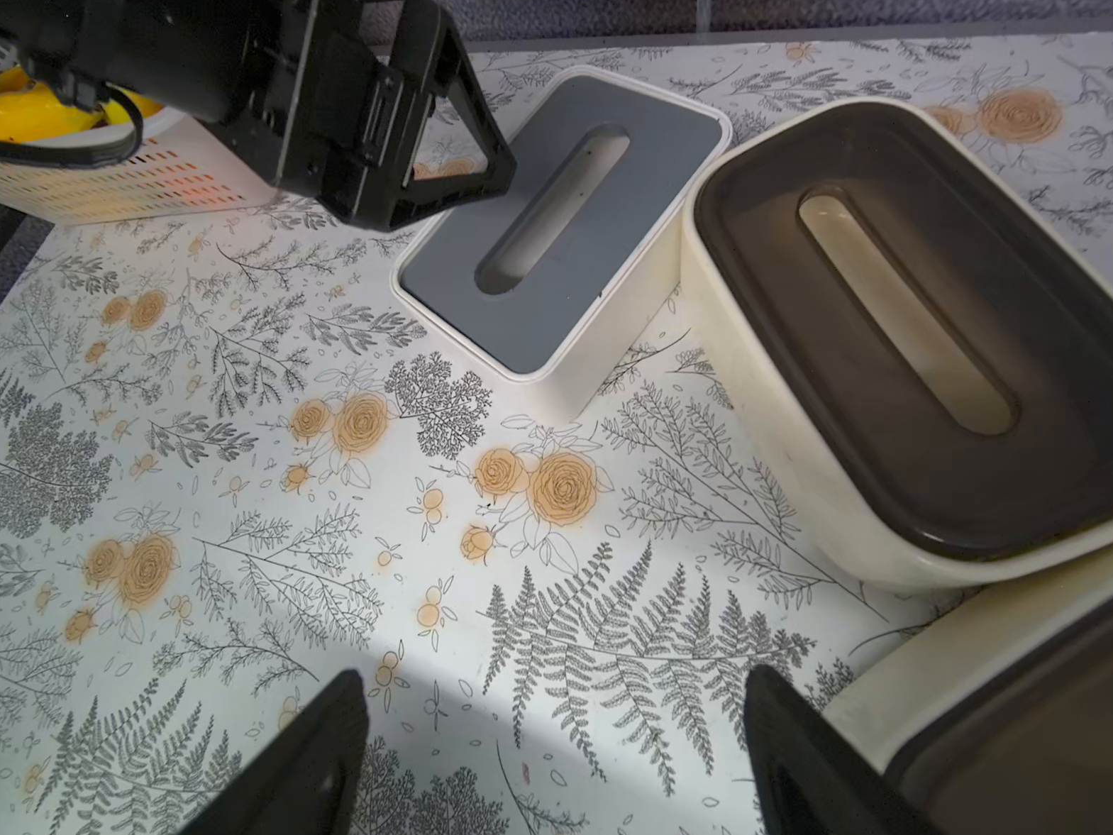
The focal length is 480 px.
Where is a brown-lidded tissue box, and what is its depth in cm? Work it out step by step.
Pixel: (931, 325)
Edge pixels: (797, 117), (1067, 559)
Size in pixels = sqrt((1067 - 797)^2 + (559 - 117)^2) = 518 px
Actual size ≈ 19.7 cm
Distance from the camera = focal length * actual size / size in pixels = 480 * 19.7 / 518 = 18.3 cm
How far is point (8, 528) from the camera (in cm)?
36.6
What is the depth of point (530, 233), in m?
0.274
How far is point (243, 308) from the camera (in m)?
0.384
